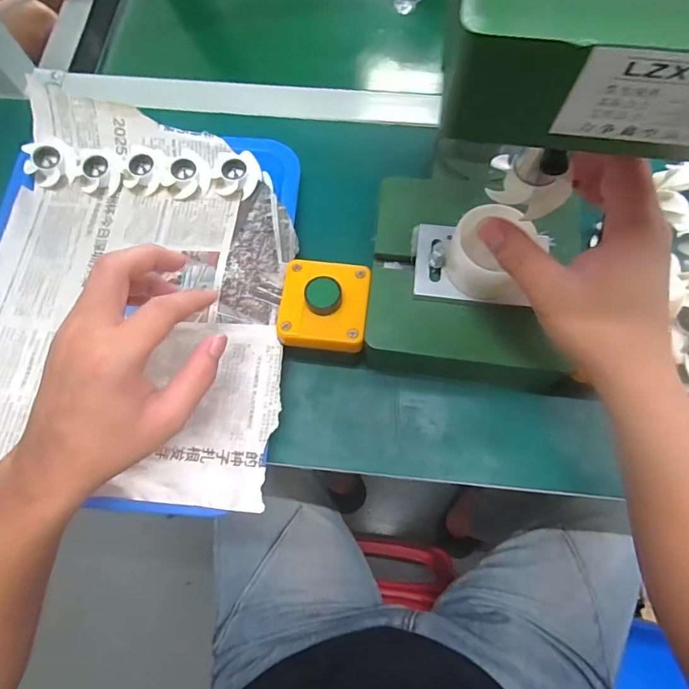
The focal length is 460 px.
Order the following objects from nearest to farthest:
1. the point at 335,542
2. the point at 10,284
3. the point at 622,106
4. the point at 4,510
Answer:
the point at 622,106
the point at 4,510
the point at 10,284
the point at 335,542

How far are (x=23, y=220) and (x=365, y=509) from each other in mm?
940

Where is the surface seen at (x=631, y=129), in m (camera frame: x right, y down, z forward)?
(0.087, -0.065, 0.139)

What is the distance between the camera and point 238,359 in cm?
36.8

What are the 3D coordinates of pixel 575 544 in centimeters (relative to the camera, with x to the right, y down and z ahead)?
(26.8, 23.2, 53.5)

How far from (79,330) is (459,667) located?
43.7 cm

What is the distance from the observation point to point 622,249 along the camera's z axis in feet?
0.765

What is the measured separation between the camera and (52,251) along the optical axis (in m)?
0.410

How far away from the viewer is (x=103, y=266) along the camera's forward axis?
0.256 m

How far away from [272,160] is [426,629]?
19.14 inches

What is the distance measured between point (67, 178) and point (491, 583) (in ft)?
2.037

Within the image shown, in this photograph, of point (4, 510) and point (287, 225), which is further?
point (287, 225)

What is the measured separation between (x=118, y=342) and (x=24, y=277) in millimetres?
228

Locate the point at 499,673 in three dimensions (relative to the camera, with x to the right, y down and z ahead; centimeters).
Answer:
(14.7, 31.2, 43.6)

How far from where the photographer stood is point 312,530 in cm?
54.6

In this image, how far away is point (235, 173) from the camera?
1.366ft

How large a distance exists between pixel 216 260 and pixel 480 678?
0.452 m

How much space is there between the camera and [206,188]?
423 millimetres

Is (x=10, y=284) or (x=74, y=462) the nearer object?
(x=74, y=462)

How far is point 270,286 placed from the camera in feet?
1.266

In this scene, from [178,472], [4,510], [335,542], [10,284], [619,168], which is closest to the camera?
[619,168]

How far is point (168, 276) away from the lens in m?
0.393

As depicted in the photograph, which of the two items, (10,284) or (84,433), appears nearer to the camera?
(84,433)
